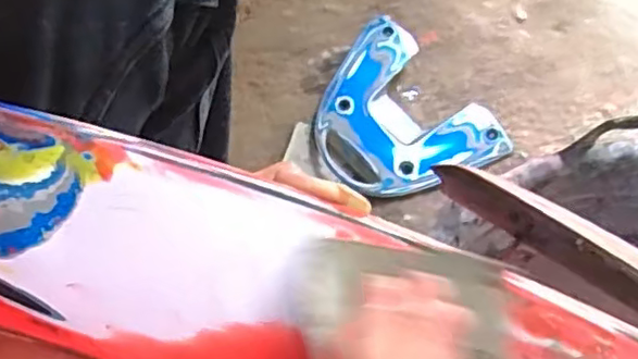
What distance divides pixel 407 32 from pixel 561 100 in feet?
0.657

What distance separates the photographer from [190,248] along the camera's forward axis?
0.247 metres

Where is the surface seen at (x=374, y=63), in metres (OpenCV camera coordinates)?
(0.059, -0.128, 0.794)

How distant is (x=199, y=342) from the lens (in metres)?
0.241

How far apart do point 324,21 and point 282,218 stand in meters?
0.606

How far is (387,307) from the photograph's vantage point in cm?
25.5

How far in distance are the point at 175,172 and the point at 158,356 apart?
6.9 cm

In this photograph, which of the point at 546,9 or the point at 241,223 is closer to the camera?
the point at 241,223

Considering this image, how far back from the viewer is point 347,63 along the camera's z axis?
0.797 m

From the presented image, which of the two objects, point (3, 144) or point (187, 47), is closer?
point (3, 144)

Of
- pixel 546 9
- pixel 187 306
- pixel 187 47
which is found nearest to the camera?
pixel 187 306

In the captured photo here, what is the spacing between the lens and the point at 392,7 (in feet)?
2.774

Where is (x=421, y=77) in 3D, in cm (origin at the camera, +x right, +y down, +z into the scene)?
(11.4, -11.5, 81.8)

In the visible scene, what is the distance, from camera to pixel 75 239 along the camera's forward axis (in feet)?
0.781

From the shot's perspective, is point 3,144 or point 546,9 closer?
point 3,144

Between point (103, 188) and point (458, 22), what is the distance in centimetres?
67.5

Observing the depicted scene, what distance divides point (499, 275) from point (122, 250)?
0.153 meters

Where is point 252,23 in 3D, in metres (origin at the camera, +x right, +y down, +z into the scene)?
(-0.082, -0.182, 0.817)

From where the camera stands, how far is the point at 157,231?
0.245 meters

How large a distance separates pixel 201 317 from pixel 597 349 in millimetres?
173

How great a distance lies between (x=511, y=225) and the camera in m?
0.384

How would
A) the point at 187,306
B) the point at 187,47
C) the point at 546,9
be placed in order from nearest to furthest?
the point at 187,306, the point at 187,47, the point at 546,9

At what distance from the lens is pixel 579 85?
851 mm
